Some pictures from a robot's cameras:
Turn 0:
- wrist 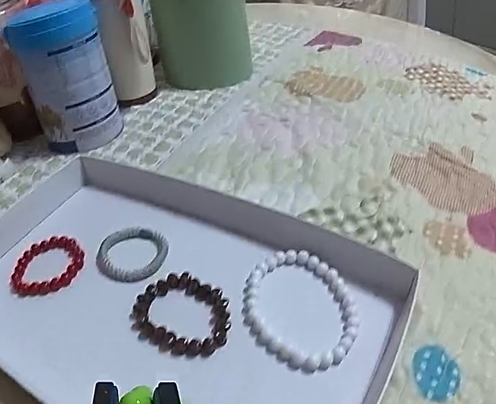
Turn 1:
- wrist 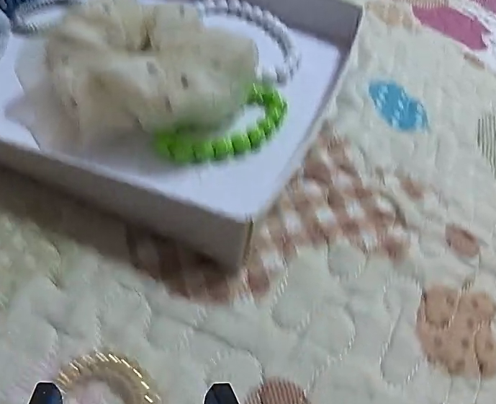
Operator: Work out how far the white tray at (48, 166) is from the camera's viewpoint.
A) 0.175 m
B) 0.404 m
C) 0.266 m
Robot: A
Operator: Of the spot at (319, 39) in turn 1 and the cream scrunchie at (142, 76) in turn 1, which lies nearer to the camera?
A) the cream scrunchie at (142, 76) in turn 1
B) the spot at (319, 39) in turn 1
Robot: A
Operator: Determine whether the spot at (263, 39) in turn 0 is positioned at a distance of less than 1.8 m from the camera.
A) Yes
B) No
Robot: A
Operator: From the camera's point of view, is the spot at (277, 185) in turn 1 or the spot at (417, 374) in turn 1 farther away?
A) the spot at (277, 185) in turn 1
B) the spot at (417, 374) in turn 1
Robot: A
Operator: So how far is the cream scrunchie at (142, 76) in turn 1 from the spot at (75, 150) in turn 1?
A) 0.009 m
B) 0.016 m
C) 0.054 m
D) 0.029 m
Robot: C
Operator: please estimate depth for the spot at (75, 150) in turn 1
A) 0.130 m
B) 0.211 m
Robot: B
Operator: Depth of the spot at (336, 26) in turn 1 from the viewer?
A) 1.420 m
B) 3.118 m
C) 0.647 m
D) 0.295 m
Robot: D
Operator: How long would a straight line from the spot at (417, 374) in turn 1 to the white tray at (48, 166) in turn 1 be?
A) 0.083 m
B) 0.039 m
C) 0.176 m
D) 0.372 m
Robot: C
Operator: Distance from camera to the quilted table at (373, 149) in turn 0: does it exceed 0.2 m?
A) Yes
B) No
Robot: A
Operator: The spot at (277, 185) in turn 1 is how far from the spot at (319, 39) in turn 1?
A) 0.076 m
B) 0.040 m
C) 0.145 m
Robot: C
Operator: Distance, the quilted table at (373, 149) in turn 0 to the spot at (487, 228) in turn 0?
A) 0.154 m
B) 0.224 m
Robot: A
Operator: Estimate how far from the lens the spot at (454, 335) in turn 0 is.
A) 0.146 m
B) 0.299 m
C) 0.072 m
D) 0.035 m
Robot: B
